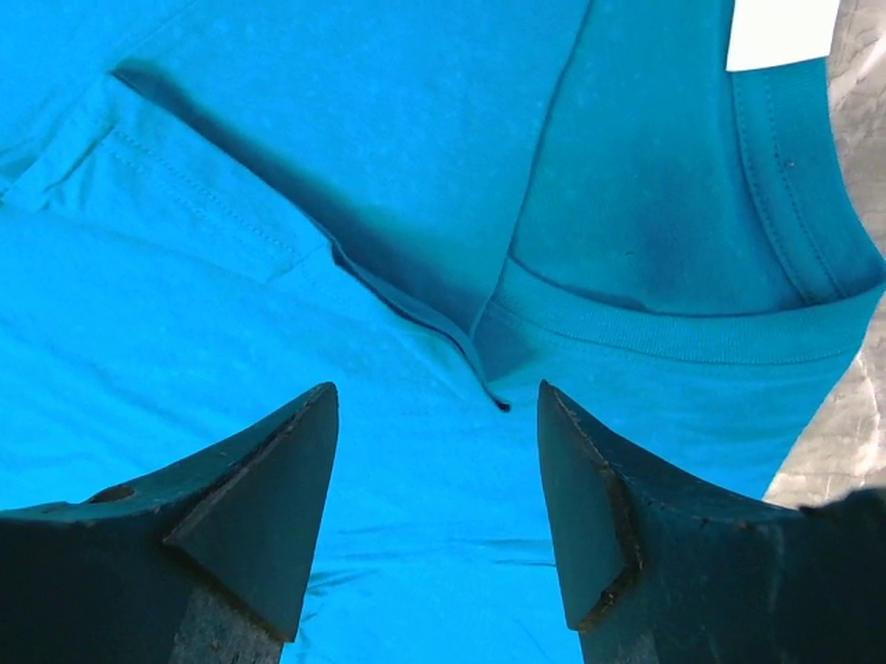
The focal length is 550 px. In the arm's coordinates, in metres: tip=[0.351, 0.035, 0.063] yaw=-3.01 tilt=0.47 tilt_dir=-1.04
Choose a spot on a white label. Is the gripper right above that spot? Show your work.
White label: at (777, 33)
Where the gripper would land: (464, 331)
Offset right in the image ≈ 0.081 m
Offset up in the image ≈ 0.089 m
Image right, in the arm's axes = (cos(yaw), sin(yaw)) = (cos(-3.01), sin(-3.01)) = (-0.991, -0.131)
Image up, in the arm's axes = (-sin(yaw), cos(yaw)) = (0.131, -0.991)
Move = offset right × image right + offset up × image up = 0.081 × (-0.991, -0.131) + 0.089 × (0.131, -0.991) = (-0.069, -0.099) m
Goal = tip + move = (0.351, 0.035) + (-0.069, -0.099) = (0.282, -0.064) m
Length of the move = √((-0.069)² + (-0.099)²) = 0.121 m
Lined up (within 0.02 m)? 0.121 ≥ 0.02, so no
